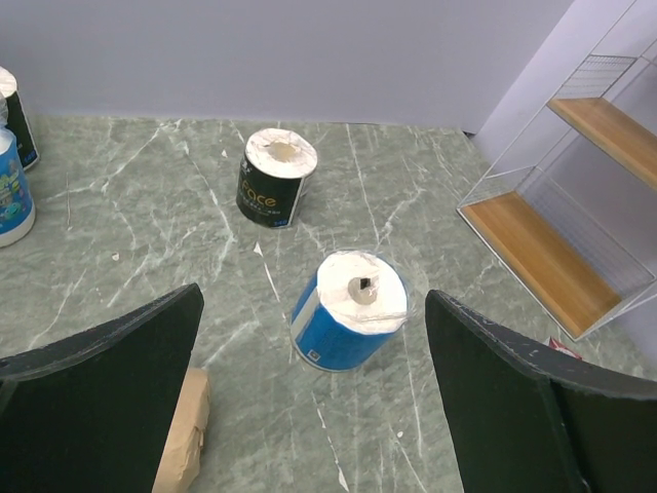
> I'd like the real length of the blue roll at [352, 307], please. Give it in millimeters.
146 mm.
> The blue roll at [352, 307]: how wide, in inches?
4.0 in.
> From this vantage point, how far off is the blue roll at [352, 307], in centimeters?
41.9 cm.
